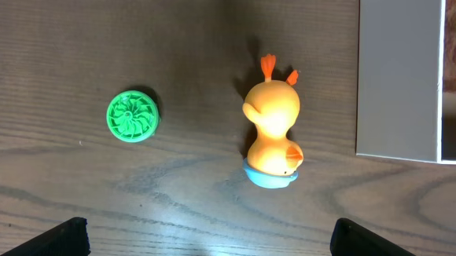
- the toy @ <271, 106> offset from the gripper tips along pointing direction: 15.3 centimetres
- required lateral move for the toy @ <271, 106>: right
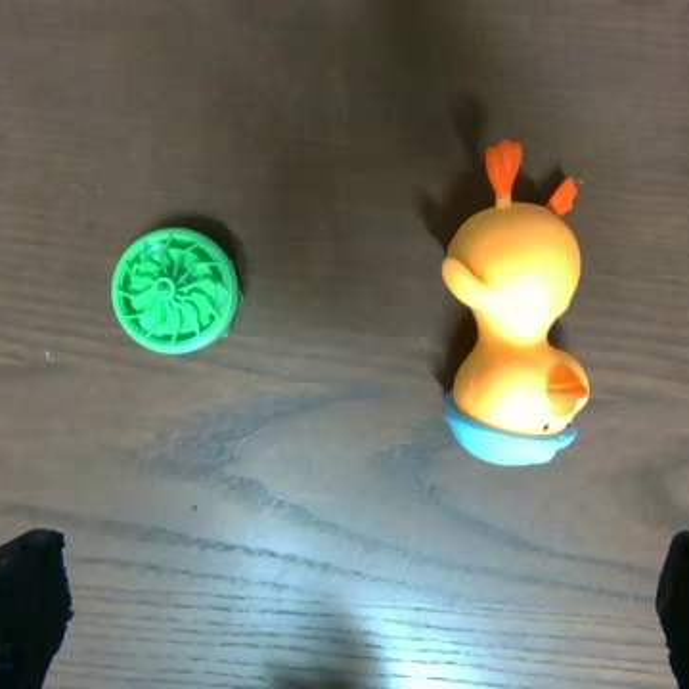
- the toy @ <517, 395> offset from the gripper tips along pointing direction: 13.0 centimetres
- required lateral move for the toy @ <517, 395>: right
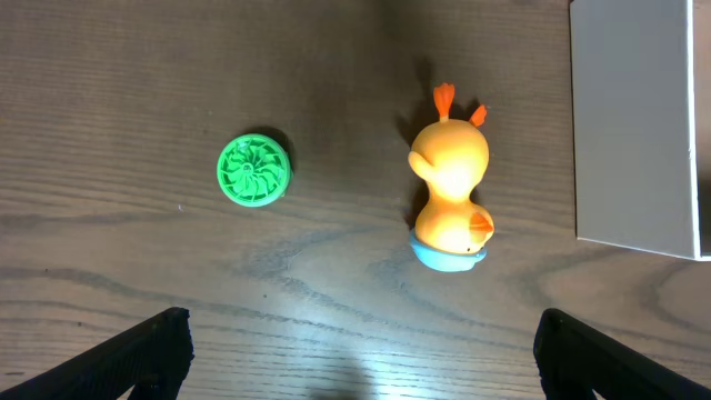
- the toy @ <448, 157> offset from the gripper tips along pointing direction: 15.3 centimetres
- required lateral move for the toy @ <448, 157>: right
